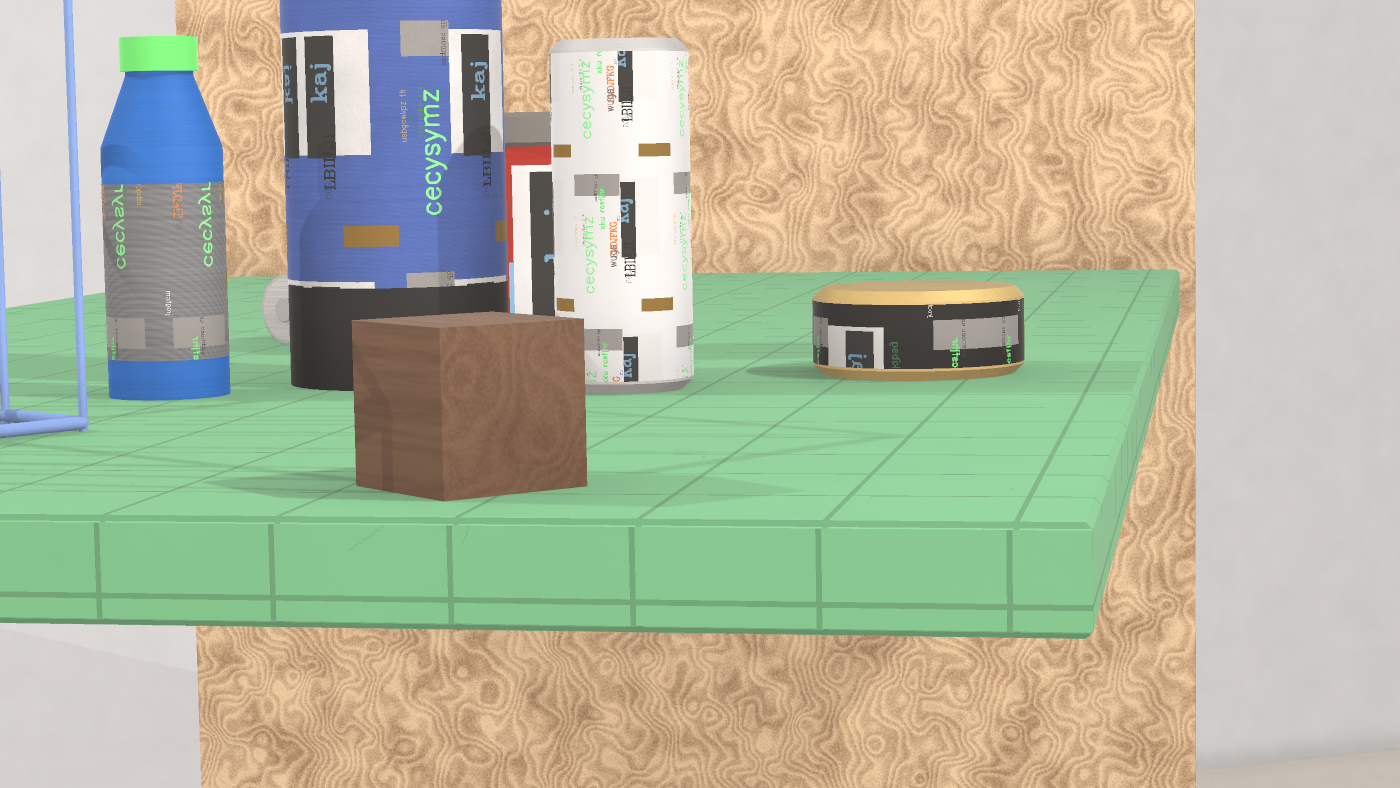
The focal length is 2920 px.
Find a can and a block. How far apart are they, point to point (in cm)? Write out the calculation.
Can: at (918, 330), depth ≈ 113.7 cm
Block: at (469, 404), depth ≈ 80.3 cm
Offset across the image ≈ 15.1 cm
Depth offset = 113.7 - 80.3 = 33.4 cm
Straight-line distance = sqrt(offset across the image^2 + depth offset^2) = sqrt(15.1^2 + 33.4^2) = 36.7 cm
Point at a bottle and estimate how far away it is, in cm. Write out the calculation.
Location: (164, 230)
Edge pixels: (157, 36), (170, 399)
Size in pixels = sqrt((170 - 157)^2 + (399 - 36)^2) = 363 px
Actual size ≈ 13.8 cm
Distance from the camera = focal length * actual size / size in pixels = 2920 * 13.8 / 363 = 111.0 cm
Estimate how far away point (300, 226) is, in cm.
114.9
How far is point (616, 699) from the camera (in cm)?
202.3
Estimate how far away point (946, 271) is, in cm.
195.1
